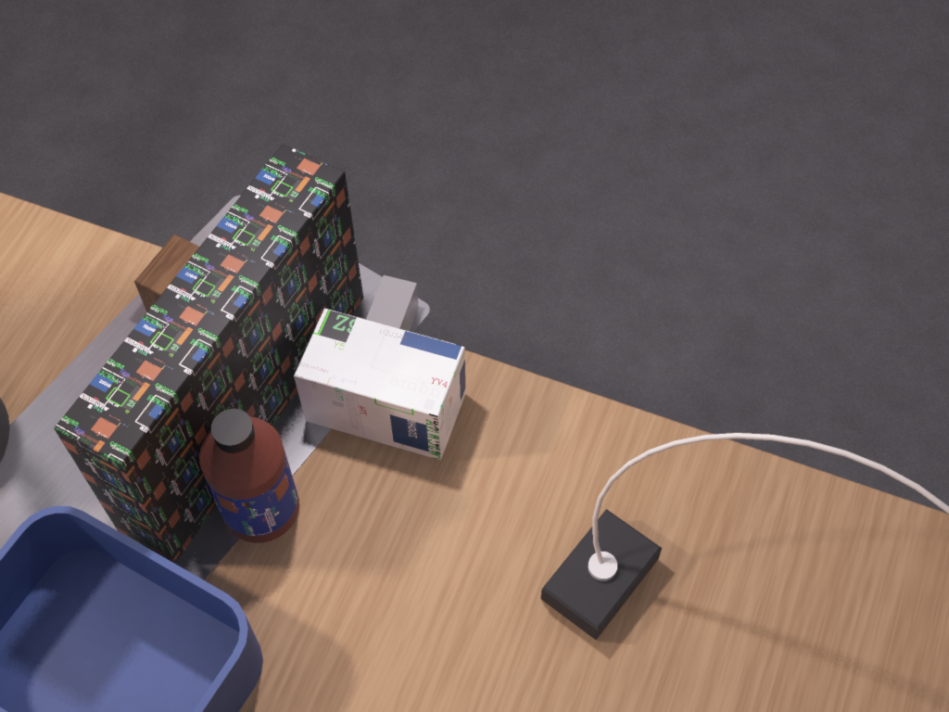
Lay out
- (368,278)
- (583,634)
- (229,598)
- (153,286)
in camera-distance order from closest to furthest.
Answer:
(229,598)
(583,634)
(153,286)
(368,278)

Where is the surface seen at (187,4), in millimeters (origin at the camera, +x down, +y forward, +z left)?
(-681, 2523, 555)

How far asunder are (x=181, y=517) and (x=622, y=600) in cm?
35.0

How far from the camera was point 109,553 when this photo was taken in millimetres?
1039

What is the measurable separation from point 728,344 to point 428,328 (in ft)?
1.61

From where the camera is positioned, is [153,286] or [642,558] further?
[153,286]

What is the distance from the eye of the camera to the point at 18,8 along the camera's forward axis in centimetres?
252.0

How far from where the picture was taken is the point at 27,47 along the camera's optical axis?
2469mm

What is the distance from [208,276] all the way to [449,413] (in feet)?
0.76

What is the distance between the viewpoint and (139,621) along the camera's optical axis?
1.02 meters

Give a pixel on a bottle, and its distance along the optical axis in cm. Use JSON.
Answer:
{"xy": [249, 476], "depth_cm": 96.8}

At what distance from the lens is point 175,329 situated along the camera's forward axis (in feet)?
3.11

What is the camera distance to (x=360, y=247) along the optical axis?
7.311 feet

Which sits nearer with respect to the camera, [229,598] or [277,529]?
[229,598]

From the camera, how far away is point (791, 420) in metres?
2.05

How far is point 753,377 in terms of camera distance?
2092 millimetres

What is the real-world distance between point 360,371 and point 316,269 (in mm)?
90

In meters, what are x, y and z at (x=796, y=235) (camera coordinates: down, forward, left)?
(-0.206, 2.233, -0.552)
